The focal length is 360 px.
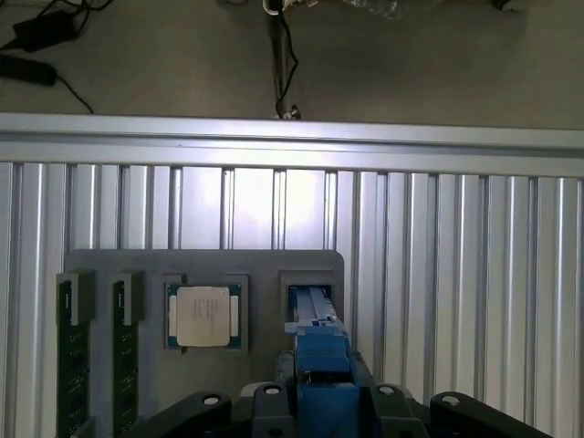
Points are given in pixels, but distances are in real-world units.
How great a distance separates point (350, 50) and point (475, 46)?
0.412 m

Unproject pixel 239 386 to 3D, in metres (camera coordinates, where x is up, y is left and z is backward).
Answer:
(-0.121, 0.038, -0.264)

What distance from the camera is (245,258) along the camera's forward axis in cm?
26.6

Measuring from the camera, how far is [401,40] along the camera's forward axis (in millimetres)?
1143

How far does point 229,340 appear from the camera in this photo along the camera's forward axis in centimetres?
25.3

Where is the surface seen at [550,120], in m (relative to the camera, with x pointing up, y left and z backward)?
(0.333, -0.844, -1.155)

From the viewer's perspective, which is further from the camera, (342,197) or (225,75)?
(225,75)

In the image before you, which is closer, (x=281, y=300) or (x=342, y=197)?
(x=281, y=300)

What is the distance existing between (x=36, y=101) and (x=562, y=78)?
5.508 feet

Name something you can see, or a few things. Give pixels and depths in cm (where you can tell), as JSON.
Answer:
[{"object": "grey plastic fixture", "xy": [265, 266], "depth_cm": 26.6}, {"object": "disk", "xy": [315, 315]}]

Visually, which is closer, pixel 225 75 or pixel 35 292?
pixel 35 292

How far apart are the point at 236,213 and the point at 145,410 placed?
15.9 centimetres

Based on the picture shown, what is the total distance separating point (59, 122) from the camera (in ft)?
0.886

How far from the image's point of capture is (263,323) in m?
0.265

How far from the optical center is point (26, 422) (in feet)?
0.873

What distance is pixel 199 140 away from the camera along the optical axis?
27.6 centimetres

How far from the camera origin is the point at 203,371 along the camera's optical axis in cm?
26.3

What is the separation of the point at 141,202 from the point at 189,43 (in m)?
1.035
